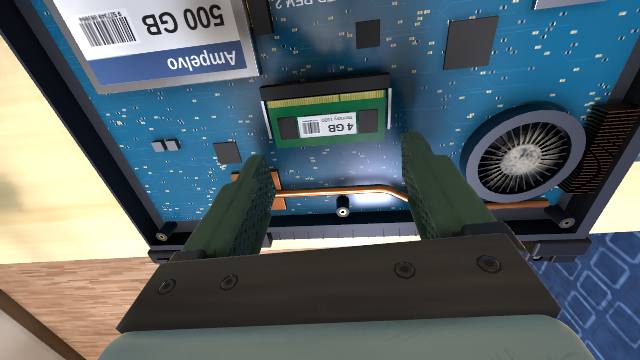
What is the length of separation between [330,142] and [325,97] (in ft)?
0.091

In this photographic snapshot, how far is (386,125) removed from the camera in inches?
6.01

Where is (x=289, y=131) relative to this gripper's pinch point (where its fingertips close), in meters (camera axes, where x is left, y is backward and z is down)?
(0.027, -0.003, -0.020)

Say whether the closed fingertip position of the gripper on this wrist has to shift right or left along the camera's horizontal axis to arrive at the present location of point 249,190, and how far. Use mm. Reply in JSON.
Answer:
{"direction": "left", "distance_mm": 42}

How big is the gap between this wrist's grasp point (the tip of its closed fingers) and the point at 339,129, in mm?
21

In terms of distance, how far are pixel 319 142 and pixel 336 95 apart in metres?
0.031

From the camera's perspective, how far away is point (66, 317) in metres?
1.989

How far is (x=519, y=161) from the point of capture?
15.2 centimetres

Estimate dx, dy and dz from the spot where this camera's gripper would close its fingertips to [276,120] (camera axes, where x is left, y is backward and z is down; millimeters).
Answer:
(34, 0, -26)

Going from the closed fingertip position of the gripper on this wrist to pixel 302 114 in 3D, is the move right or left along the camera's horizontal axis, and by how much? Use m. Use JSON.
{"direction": "left", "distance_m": 0.018}

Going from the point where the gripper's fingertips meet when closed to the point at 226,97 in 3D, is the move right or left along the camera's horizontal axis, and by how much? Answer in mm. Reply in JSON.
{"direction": "left", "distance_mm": 64}

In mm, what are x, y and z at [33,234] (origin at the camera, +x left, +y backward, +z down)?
(289, -258, 55)

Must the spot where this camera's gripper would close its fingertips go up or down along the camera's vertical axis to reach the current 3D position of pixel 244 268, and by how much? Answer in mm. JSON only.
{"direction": "down", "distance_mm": 33}

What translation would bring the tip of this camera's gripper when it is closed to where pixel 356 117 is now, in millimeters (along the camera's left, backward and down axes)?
(-13, 4, -27)

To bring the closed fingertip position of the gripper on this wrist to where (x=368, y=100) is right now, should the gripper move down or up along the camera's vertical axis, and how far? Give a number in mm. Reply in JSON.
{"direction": "up", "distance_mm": 35}

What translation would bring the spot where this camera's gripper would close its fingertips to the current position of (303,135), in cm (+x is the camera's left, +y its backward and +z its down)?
(1.8, -0.3, -1.8)

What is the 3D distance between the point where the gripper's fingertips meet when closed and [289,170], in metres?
0.039

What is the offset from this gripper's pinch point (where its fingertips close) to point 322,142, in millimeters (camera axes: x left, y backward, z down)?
(7, -6, -14)

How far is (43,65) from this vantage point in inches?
5.75

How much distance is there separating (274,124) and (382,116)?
6.4 cm
